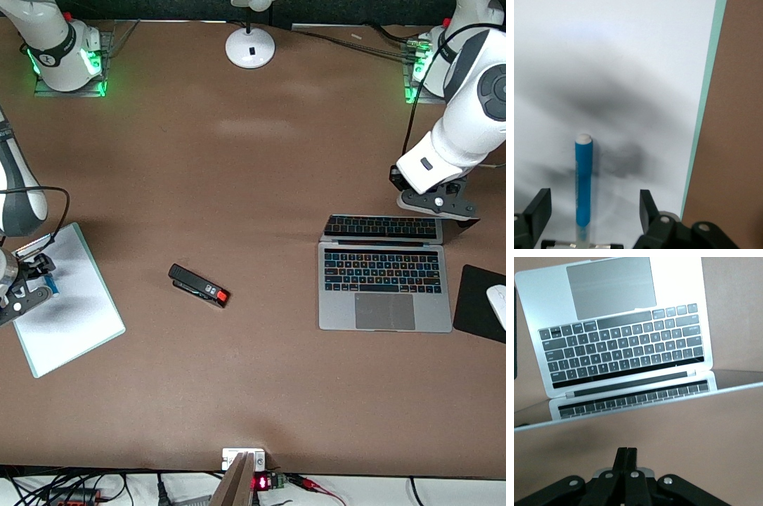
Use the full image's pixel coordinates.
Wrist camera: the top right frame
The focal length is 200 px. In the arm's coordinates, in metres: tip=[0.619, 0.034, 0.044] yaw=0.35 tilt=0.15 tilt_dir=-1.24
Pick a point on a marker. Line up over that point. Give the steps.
Marker: pixel (583, 182)
Where the gripper would land: (599, 171)
Error right in the picture: about -0.015 m
Error up in the picture: about -0.006 m
Picture right, in the arm's axes = (cos(yaw), sin(yaw)) = (cos(0.35), sin(0.35)) = (0.939, 0.343)
Picture up, in the arm's axes = (-sin(yaw), cos(yaw)) = (-0.343, 0.939)
Move = error right * picture right + error up * picture up = -0.015 * (0.939, 0.343) + (-0.006) * (-0.343, 0.939) = (-0.012, -0.011) m
New position = tip + move = (0.619, 0.034) + (-0.012, -0.011) = (0.607, 0.023) m
Length of the move = sqrt((-0.012)^2 + (-0.011)^2) = 0.016 m
Lined up before the move (within 0.02 m)? 0.016 < 0.02, so yes
